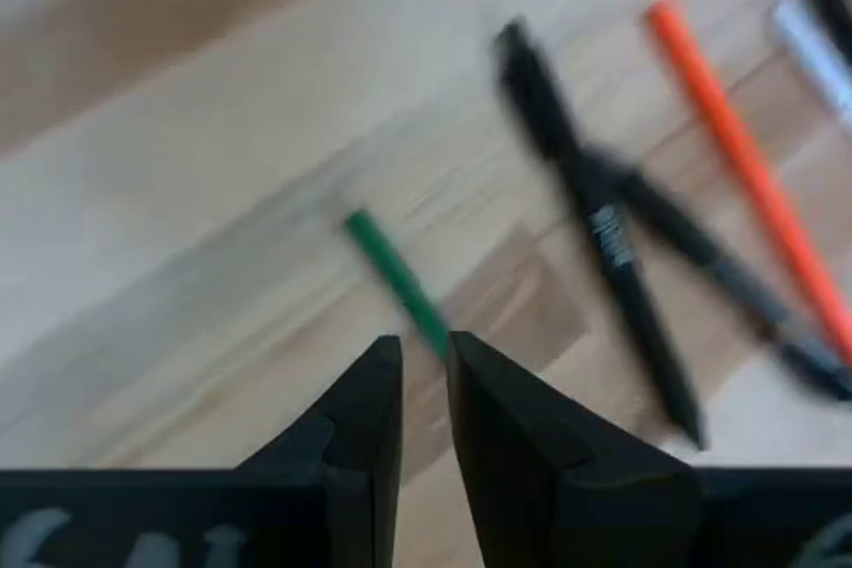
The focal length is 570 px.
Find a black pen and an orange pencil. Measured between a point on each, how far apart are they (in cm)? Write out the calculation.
Black pen: at (528, 81), depth ~ 17.2 cm
Orange pencil: at (671, 30), depth ~ 19.1 cm
Difference across the image ~ 5.9 cm
Depth difference = 19.1 - 17.2 = 1.9 cm
Distance = sqrt(difference across the image**2 + depth difference**2) = sqrt(5.9**2 + 1.9**2) = 6.2 cm
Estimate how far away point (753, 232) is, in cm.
19.6
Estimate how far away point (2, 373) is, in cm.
13.6
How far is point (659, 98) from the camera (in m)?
0.192
